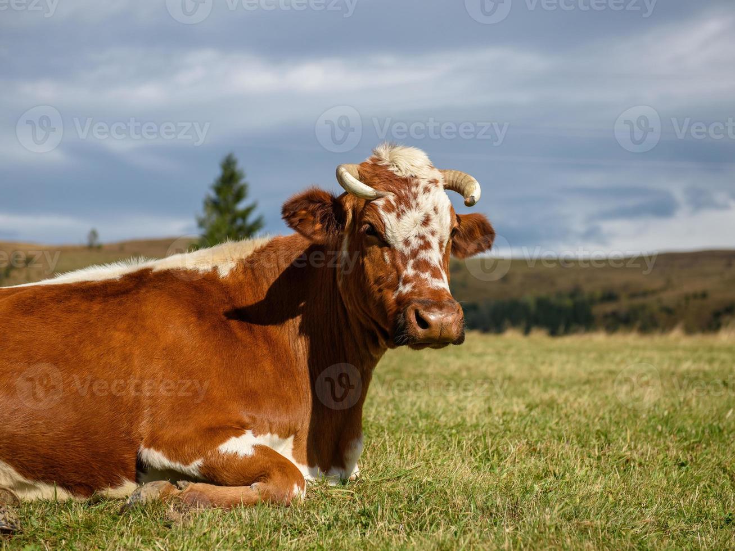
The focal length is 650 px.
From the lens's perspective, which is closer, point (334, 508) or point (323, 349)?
point (334, 508)

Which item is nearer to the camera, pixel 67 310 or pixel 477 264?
pixel 67 310

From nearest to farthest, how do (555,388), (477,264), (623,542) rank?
(623,542)
(555,388)
(477,264)

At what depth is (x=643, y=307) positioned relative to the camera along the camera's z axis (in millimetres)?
68384

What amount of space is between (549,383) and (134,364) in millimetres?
7996

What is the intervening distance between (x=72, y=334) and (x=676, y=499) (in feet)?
15.8

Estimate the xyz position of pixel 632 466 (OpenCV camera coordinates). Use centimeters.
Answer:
(242, 174, 586)

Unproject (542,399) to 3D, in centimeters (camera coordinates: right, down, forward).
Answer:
(241, 170, 884)

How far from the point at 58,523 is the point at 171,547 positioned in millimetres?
1002

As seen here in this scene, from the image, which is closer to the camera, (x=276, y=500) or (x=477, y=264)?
(x=276, y=500)

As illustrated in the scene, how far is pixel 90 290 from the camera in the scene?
210 inches

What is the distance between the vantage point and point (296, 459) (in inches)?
194

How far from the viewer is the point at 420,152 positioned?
17.7ft

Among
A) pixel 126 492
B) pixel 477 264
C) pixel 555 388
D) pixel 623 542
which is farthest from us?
pixel 477 264

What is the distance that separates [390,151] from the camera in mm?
5408

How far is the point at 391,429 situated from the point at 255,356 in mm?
2428

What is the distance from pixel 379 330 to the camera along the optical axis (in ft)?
16.8

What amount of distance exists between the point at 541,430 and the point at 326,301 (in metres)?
3.04

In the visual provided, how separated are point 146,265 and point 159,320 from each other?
83 centimetres

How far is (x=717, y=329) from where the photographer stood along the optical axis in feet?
178

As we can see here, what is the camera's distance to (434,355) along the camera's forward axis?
15852 mm

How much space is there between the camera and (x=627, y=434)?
678 cm

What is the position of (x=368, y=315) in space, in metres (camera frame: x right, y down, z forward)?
(0.01, 0.31, 5.09)
